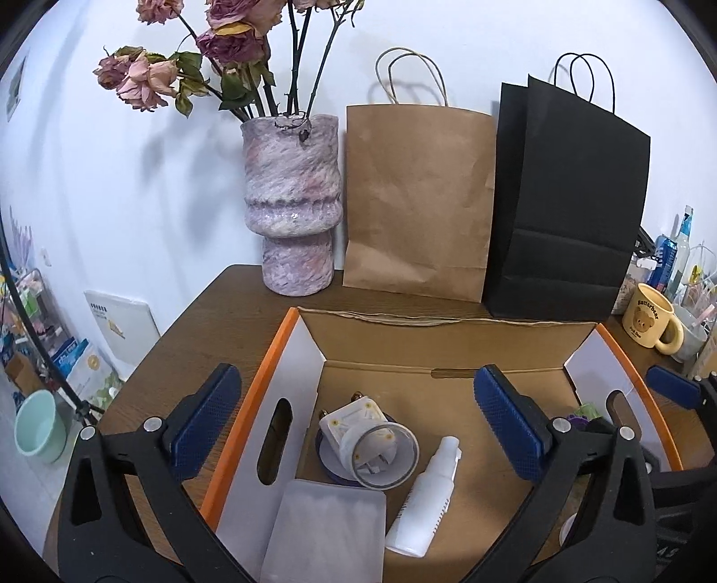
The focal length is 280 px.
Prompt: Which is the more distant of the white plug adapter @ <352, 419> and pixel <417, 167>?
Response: pixel <417, 167>

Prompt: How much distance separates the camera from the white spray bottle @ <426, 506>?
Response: approximately 12.5 centimeters

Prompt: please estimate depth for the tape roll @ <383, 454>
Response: approximately 16.2 centimeters

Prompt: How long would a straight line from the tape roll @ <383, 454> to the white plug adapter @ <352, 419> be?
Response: approximately 3.4 centimeters

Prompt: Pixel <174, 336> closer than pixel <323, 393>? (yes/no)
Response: no

